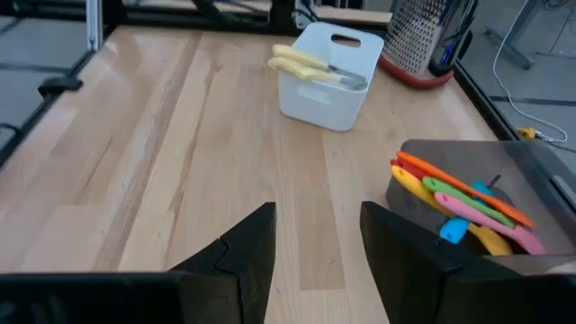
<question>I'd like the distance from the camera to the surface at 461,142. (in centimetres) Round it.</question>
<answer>34 centimetres</answer>
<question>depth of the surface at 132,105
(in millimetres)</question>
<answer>467 millimetres</answer>
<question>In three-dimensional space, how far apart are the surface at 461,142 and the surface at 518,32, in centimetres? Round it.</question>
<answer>296 centimetres</answer>
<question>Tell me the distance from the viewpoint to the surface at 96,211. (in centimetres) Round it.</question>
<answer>35 centimetres</answer>
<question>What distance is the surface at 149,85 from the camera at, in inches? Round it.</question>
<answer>20 inches</answer>
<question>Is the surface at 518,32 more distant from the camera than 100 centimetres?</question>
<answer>Yep</answer>
